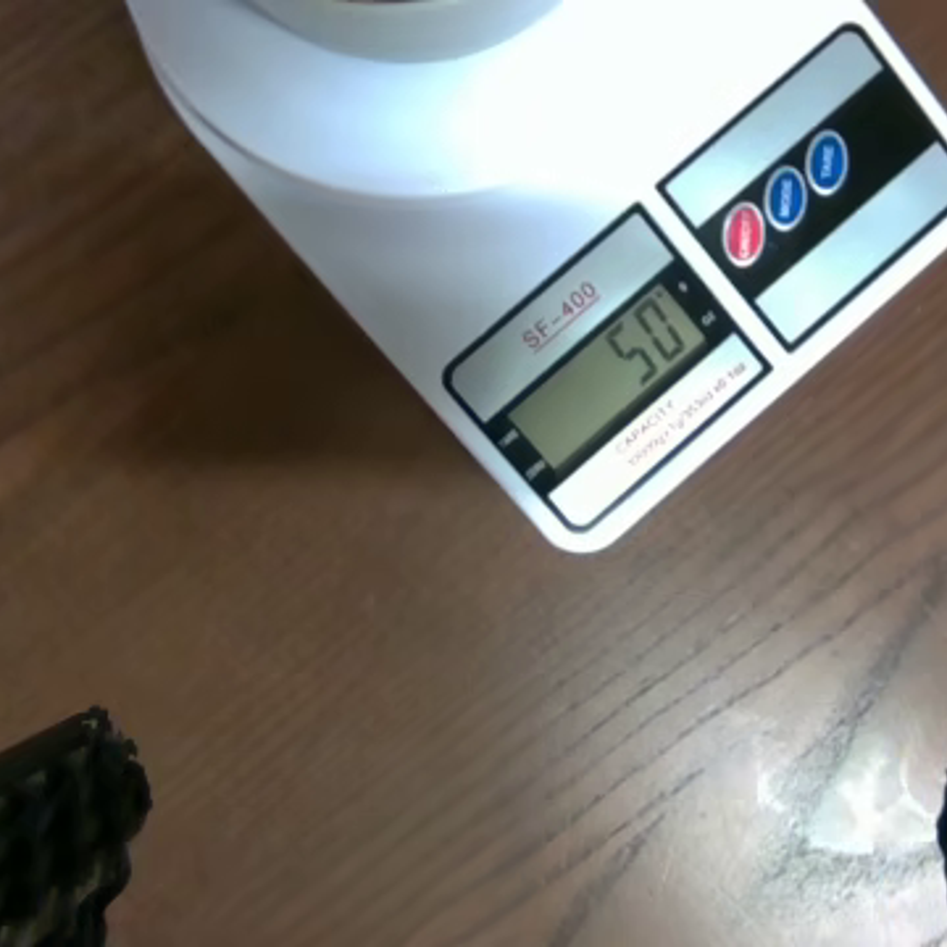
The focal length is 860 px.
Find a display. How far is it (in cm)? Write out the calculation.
Location: (632, 356)
Edge pixels: (531, 441), (685, 313)
Span in the image = √((685 − 531)² + (441 − 313)²) = 200 px
Real span ≈ 5.1 cm
Distance from the camera = focal length × real span / span in the image = 860 × 5.1 / 200 = 21.9 cm
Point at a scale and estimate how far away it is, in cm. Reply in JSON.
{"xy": [608, 201], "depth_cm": 21.5}
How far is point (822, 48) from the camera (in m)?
0.218
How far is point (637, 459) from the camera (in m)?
0.221
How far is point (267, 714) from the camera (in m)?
0.234
